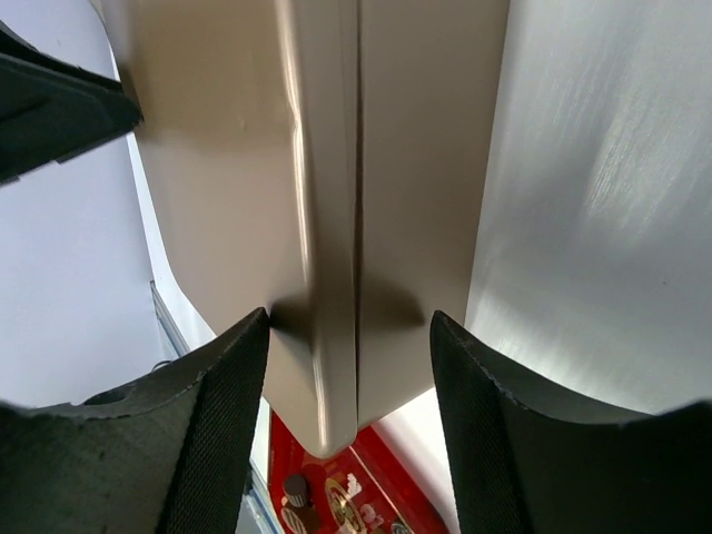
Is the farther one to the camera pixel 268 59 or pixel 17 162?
pixel 17 162

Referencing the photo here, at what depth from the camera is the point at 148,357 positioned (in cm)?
87.7

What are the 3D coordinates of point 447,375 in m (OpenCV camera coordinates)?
(0.024, 0.030, 0.118)

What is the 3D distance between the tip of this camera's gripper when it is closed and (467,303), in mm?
47

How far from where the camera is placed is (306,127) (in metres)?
0.10

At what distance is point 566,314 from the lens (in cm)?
13.2

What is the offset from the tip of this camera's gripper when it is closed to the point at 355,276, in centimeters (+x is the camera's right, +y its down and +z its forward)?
(0.2, -1.5, -2.9)

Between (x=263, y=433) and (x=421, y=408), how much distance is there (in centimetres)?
29.5

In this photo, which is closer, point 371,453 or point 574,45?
point 574,45

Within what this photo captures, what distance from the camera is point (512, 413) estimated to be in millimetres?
70

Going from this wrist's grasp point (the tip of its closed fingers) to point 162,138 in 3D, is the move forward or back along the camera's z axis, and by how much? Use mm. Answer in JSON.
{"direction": "forward", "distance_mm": 38}

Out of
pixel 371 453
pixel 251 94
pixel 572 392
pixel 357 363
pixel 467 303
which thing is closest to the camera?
pixel 572 392

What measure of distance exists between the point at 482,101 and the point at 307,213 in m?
0.06

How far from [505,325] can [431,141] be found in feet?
0.24

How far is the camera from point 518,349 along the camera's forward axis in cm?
15.0

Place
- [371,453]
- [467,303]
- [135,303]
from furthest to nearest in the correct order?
1. [135,303]
2. [371,453]
3. [467,303]

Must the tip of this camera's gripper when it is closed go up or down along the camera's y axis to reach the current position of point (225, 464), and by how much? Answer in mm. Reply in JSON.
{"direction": "down", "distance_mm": 26}

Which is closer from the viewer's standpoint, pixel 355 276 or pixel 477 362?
pixel 477 362

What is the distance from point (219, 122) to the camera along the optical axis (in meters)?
0.13

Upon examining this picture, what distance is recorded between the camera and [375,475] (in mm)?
235

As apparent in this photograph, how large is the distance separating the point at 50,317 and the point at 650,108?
848 mm

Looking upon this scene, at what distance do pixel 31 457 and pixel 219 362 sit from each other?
0.169ft

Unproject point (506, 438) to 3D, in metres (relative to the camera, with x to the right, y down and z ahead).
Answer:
(0.025, 0.029, 0.072)

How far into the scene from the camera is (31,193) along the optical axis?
601 mm

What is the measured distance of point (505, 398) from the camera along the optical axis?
75 millimetres

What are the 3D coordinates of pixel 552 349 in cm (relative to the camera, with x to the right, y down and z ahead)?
(6.3, 2.7, 14.0)

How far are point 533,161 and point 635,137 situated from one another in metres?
0.03
